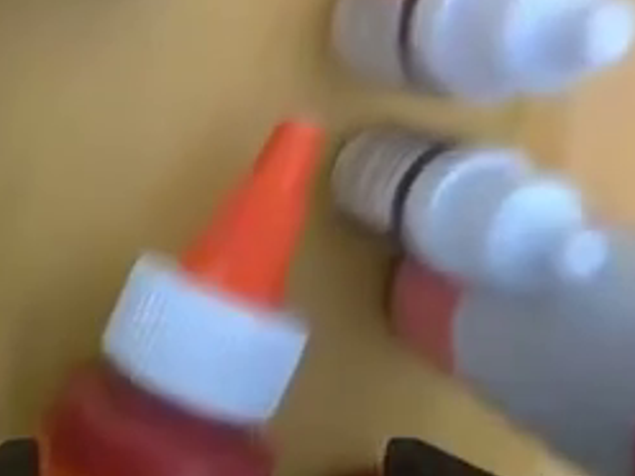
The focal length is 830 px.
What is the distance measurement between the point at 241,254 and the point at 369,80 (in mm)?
37

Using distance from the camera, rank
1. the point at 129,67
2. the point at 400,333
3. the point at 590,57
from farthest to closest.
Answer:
the point at 400,333 → the point at 129,67 → the point at 590,57

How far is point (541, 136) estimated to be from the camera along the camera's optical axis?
0.520ft

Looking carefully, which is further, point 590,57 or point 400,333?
point 400,333

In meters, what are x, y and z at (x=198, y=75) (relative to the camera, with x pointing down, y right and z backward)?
(-0.025, -0.018, -0.129)

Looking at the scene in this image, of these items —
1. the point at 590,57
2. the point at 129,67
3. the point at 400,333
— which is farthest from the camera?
the point at 400,333

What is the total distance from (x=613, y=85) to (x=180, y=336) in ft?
0.311

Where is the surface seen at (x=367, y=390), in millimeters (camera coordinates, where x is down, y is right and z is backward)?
(28, 9, -158)

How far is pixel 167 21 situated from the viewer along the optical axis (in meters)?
0.125

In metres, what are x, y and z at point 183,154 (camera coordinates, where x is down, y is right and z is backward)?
(-0.013, -0.021, -0.131)

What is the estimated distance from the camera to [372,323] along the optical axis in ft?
0.506

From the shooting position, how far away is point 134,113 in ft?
0.414

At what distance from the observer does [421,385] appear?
0.533 feet

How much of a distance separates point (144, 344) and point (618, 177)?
3.91 inches

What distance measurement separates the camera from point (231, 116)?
13.3cm

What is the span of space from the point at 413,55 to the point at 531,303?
0.036 meters

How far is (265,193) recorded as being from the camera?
115mm

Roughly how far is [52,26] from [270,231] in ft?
0.142

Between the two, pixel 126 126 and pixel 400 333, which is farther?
pixel 400 333

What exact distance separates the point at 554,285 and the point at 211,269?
0.145ft

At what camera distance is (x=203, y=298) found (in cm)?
11.0

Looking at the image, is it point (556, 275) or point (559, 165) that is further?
point (559, 165)

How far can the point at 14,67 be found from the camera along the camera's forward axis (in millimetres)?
117
